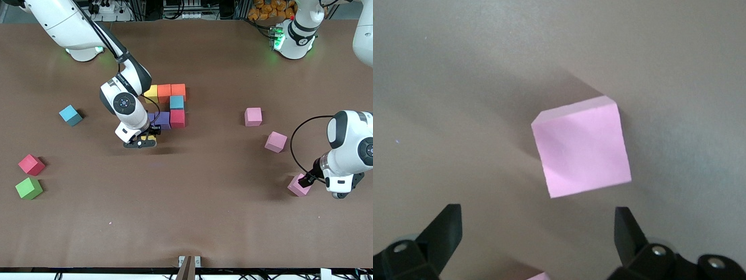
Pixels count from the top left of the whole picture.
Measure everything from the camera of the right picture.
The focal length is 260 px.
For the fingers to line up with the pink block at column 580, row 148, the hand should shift 29 mm right.
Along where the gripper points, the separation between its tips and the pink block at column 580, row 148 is 27 mm.
